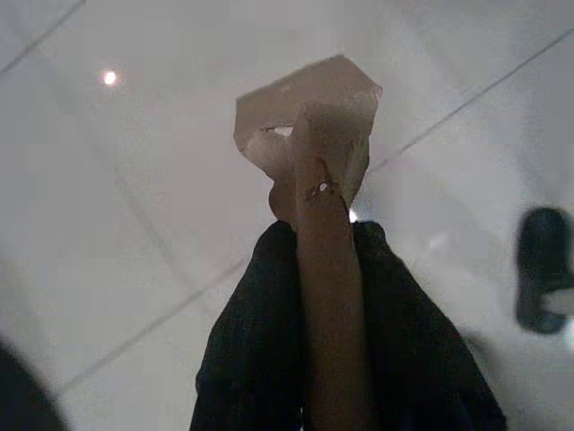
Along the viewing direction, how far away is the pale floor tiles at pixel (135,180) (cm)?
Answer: 67.0 cm
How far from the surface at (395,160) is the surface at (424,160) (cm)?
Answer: 4.4 cm
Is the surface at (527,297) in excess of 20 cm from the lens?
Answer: Yes
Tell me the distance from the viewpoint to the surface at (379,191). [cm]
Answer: 57.9 cm
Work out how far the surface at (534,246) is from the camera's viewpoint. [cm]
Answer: 54.1 cm
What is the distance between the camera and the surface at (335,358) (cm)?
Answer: 6.2 cm
